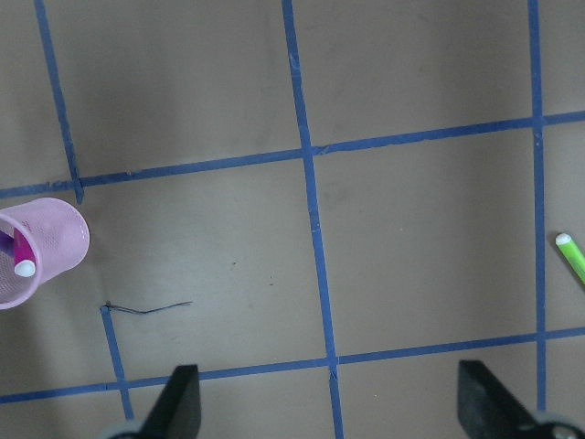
[request] Current distance from fingertips to the green marker pen? [metres]
[reply] 0.394
